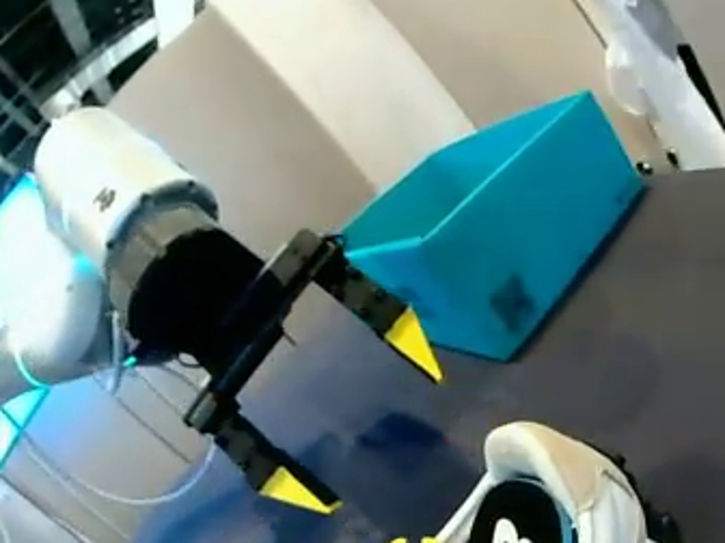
Between the spot at pixel x=514, y=238 and the spot at pixel x=423, y=57, the one closer to the camera is the spot at pixel x=514, y=238.
The distance from the camera to the spot at pixel x=229, y=367 is 0.250 metres.
From the camera's viewpoint, the closer of the spot at pixel x=35, y=429 and the spot at pixel x=411, y=410 is the spot at pixel x=411, y=410.
From where the picture was taken, the spot at pixel x=598, y=259 is about 0.427 metres away.
